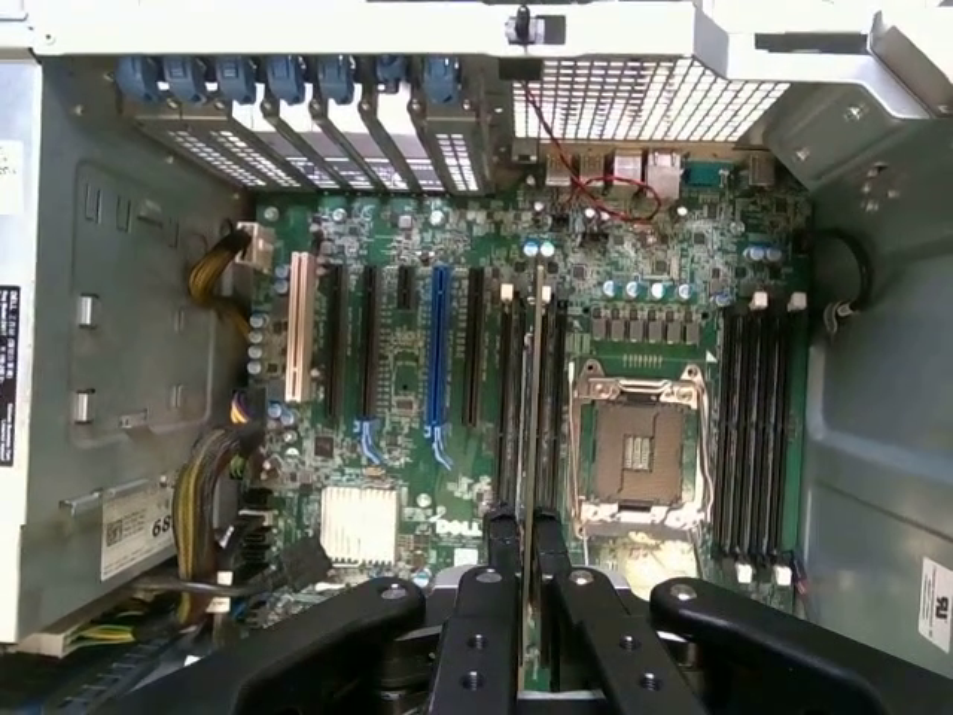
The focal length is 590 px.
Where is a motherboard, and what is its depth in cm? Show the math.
Pixel: (568, 358)
Endpoints: (248, 357), (803, 385)
Size in pixels = sqrt((803 - 248)^2 + (385 - 357)^2) = 556 px
Actual size: about 31.7 cm
Distance = focal length * actual size / size in pixels = 590 * 31.7 / 556 = 33.6 cm
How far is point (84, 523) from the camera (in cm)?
23.7
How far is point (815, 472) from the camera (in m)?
0.314
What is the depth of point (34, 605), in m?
0.217
